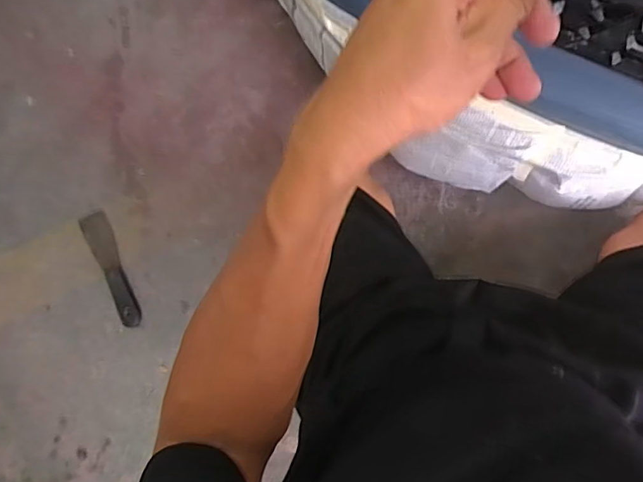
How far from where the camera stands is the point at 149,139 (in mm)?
856

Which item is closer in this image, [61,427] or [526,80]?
[526,80]

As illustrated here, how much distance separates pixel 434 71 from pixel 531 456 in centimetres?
23.4

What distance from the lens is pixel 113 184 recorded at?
2.801 ft

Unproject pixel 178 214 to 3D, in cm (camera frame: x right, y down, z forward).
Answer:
(-23.8, -4.5, 84.5)

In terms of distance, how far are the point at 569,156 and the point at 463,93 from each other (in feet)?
1.391

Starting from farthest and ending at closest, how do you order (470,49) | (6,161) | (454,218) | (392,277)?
1. (6,161)
2. (454,218)
3. (392,277)
4. (470,49)

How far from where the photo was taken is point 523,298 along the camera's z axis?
0.616 meters

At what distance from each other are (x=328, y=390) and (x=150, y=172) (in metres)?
0.536

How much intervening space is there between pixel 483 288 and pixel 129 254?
0.576 meters

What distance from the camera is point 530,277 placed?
756 mm

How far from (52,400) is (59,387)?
0.089ft

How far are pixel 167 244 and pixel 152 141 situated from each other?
0.579 ft

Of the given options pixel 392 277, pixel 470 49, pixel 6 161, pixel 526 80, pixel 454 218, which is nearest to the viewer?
pixel 470 49

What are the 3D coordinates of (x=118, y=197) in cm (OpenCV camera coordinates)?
(-34.2, -7.4, 85.4)

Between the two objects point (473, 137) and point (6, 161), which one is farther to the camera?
point (6, 161)

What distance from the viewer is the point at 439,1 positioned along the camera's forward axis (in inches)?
8.32

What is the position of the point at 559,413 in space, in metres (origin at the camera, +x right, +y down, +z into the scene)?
(0.167, 0.121, 0.350)

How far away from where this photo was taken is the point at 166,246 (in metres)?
0.846

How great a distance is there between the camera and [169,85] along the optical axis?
2.794ft

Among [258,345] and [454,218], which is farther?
[454,218]

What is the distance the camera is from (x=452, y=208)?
790 mm

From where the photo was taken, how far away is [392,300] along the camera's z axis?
535mm
